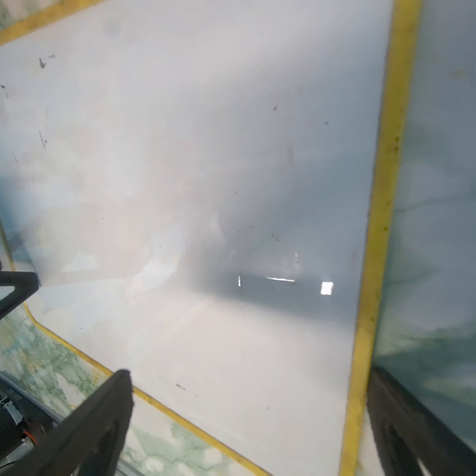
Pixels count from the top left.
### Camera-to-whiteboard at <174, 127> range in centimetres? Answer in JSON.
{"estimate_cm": 10.7}

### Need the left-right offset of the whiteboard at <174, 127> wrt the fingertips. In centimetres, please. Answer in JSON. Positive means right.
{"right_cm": -2.7}

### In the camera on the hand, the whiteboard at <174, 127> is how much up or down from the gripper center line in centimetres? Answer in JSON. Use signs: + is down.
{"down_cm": -7.6}

